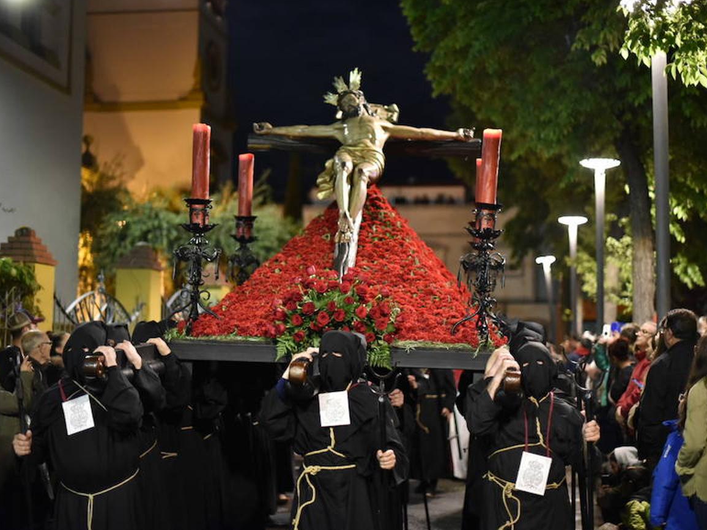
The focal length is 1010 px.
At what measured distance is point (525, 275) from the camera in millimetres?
61222

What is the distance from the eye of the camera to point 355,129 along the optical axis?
8.64m

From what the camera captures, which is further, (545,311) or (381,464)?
(545,311)

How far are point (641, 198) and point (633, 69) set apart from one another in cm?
229

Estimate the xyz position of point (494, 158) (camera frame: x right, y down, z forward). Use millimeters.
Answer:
(1027, -775, 7335)

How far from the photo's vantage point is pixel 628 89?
55.1 ft

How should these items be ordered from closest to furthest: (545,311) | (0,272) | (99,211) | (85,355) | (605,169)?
(85,355) < (0,272) < (605,169) < (99,211) < (545,311)

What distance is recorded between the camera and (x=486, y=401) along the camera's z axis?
6.45 m

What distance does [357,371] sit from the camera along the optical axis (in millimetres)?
6475

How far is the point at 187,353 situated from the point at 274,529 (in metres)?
3.66

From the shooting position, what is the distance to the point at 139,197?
39.8 metres

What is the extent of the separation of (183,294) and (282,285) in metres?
1.03

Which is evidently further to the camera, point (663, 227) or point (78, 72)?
point (78, 72)

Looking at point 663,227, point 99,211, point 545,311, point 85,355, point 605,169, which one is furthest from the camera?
point 545,311

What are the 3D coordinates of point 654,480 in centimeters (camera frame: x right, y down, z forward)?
(216, 155, 725)

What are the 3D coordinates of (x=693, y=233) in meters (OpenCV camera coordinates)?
(7.28, -0.67, 21.52)

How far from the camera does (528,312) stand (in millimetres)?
61105

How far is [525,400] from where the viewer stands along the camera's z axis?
6598 millimetres

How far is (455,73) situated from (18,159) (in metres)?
11.7

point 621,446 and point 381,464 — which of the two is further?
point 621,446

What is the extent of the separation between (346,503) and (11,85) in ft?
69.2

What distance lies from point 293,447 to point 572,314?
18635mm

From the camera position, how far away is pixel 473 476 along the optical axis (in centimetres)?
777
